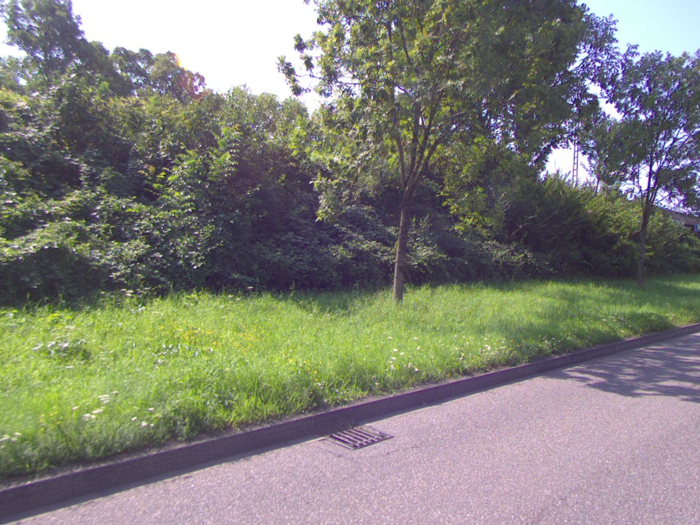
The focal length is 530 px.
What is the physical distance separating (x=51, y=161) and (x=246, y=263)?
18.8 feet

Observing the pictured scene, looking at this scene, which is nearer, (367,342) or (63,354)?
(63,354)

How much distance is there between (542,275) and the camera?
68.6ft

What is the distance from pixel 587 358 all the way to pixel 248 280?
6.79 m

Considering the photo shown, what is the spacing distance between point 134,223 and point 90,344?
5.37 metres

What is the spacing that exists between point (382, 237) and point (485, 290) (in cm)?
360

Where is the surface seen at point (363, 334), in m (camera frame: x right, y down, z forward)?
(0.18, 1.00, 7.56)

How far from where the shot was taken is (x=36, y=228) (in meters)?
10.4

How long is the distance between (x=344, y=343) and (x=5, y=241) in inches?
245

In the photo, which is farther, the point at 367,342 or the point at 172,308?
the point at 172,308

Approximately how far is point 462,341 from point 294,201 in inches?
371

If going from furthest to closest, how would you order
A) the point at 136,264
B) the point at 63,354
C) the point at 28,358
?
the point at 136,264 > the point at 63,354 > the point at 28,358

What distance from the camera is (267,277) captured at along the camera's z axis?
482 inches

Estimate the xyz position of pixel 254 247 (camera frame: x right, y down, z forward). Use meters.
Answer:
(-2.31, -0.34, 12.58)

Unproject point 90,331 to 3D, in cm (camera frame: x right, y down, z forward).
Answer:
(-357, 92, 713)

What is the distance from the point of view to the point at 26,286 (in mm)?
8638

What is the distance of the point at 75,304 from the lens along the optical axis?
27.9 ft

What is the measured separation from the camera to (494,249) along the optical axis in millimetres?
19933

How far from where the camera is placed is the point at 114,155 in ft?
49.3

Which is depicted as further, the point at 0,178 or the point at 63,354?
the point at 0,178

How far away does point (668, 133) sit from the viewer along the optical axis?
2017cm

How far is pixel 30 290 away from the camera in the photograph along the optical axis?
8.64 metres

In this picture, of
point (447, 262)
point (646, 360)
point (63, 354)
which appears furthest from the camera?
point (447, 262)
